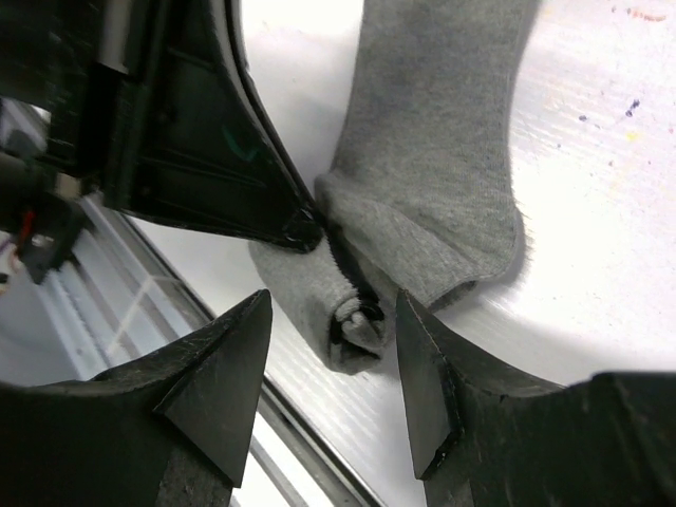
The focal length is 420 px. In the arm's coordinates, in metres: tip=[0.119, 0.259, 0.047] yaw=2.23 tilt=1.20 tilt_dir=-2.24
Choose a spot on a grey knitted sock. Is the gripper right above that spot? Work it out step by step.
Grey knitted sock: pixel (416, 189)
Where the gripper would land: (344, 305)
Gap right in the picture ≈ 0.020 m
Gap up in the picture ≈ 0.052 m
Picture right, in the arm's axes = (cos(yaw), sin(yaw)) = (cos(2.23), sin(2.23)) = (-0.612, 0.790)
Picture up, in the arm's axes = (-sin(yaw), cos(yaw)) = (-0.790, -0.612)
Move = gap right × picture right + gap up × picture up = 0.020 × (-0.612, 0.790) + 0.052 × (-0.790, -0.612) = (-0.053, -0.016) m
New position = tip + move = (0.119, 0.259) + (-0.053, -0.016) = (0.066, 0.243) m
Distance to move = √((-0.053)² + (-0.016)²) = 0.055 m
Lined up (within 0.02 m)? 0.055 ≥ 0.02, so no
